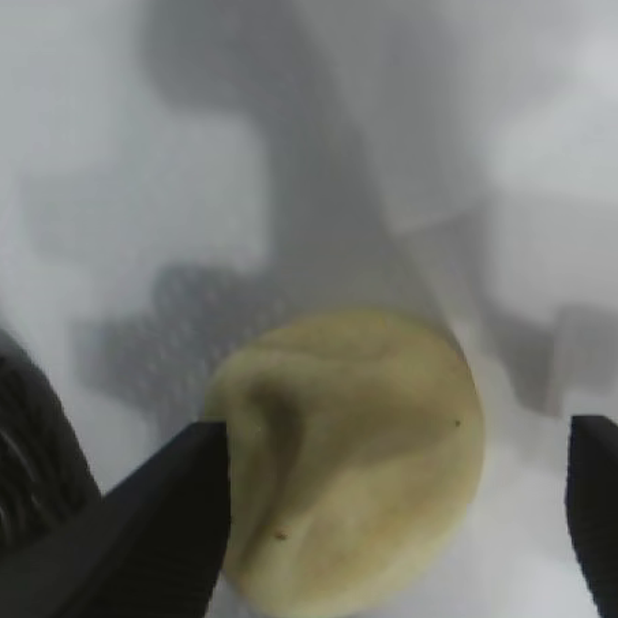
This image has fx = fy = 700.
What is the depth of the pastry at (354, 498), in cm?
13.7
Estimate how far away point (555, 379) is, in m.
0.152
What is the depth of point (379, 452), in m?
0.127
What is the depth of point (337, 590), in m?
0.130
